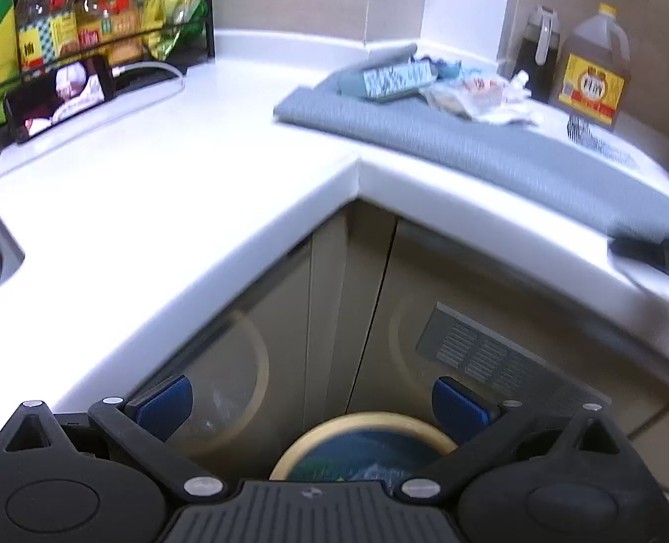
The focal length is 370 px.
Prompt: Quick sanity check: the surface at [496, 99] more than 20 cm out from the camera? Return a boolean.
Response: true

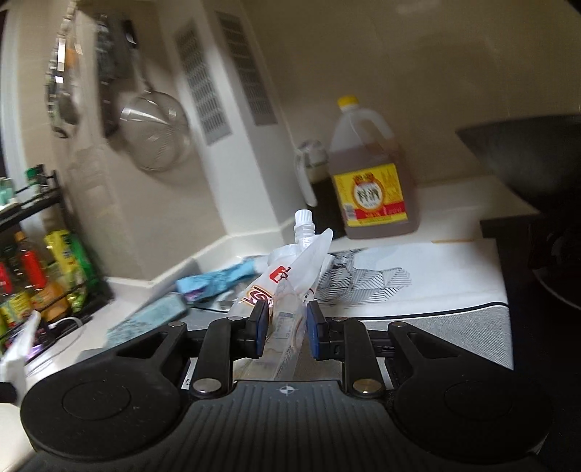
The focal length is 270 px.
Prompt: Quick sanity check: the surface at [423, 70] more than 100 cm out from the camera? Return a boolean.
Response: false

